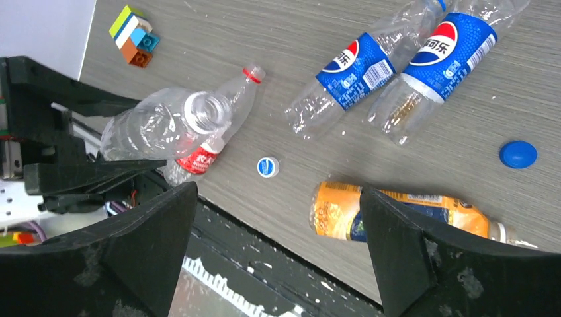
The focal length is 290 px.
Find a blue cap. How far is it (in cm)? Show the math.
Pixel: (518, 154)
Edge pixels: (518, 140), (518, 168)
Span in the image = 168 - 140 = 28 px
Real span: about 3.0 cm
Distance = focal length * real span / span in the image = 290 * 3.0 / 28 = 31.1 cm
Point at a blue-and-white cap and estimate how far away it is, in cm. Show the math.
Pixel: (268, 167)
Edge pixels: (257, 167), (278, 167)
Span in the image = 278 - 257 = 21 px
Real span: about 3.3 cm
Distance = focal length * real span / span in the image = 290 * 3.3 / 21 = 45.6 cm
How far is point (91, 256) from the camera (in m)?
0.07
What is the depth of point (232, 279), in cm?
46.9
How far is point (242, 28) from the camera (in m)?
0.45
